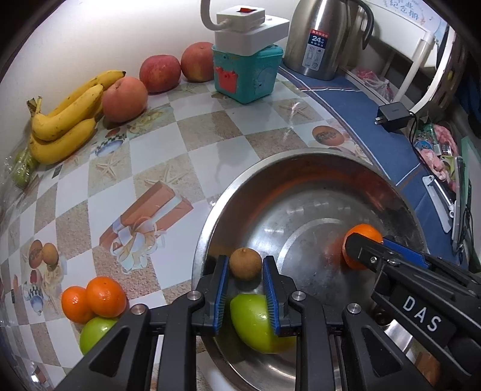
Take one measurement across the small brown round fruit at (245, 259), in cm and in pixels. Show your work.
Actual size ≈ 2.3 cm
Edge pixels: (245, 247), (245, 280)
Apparent size = 280 - 247 = 33 px
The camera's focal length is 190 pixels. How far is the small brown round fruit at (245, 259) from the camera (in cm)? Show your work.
Distance = focal length · actual size / apparent size = 190 · 2.3 / 33 = 13.2 cm
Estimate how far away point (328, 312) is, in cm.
6.9
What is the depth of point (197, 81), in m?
0.254
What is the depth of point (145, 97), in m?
0.203
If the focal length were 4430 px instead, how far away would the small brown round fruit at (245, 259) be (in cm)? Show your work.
Distance = focal length · actual size / apparent size = 4430 · 2.3 / 33 = 308.8 cm
